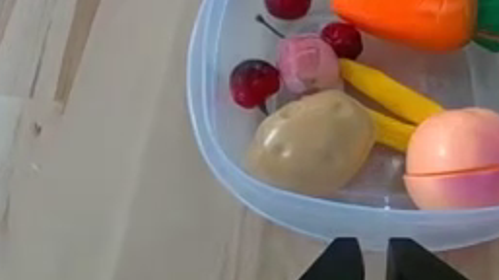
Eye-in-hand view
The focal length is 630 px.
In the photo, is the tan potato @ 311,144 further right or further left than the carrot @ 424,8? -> left
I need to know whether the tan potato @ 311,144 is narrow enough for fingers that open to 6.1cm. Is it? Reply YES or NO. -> YES
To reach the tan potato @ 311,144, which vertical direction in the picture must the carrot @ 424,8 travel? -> down
